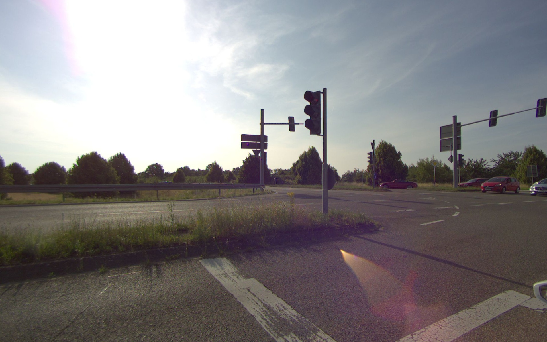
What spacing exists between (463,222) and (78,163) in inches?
1681

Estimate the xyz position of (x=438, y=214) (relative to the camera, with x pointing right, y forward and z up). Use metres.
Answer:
(5.91, 10.18, -1.44)

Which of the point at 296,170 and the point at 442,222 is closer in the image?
the point at 442,222

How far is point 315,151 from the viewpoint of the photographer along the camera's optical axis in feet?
189

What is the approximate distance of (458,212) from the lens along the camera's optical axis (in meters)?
10.7

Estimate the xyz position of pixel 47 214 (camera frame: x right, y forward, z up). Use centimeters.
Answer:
(-707, 868, -122)

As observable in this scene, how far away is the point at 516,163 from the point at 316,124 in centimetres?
6698

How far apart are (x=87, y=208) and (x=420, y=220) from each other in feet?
37.8

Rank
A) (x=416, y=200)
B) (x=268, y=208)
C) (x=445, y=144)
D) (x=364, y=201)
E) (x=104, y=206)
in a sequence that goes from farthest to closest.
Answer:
1. (x=445, y=144)
2. (x=416, y=200)
3. (x=364, y=201)
4. (x=104, y=206)
5. (x=268, y=208)

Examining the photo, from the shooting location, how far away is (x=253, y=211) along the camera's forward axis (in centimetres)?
669

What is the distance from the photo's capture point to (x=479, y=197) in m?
17.3

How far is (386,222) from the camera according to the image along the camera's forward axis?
8424mm

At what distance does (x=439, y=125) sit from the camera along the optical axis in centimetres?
3056

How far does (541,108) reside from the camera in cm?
2231

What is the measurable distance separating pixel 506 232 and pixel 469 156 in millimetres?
76008

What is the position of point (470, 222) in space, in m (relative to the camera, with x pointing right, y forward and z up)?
(5.96, 8.59, -1.46)

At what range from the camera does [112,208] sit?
10.2 meters

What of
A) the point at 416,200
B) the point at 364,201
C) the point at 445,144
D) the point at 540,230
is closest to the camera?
the point at 540,230

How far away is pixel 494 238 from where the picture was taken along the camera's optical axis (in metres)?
6.49

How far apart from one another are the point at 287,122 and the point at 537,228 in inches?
823

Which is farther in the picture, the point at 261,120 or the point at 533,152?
the point at 533,152

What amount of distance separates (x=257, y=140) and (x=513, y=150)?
69.4m
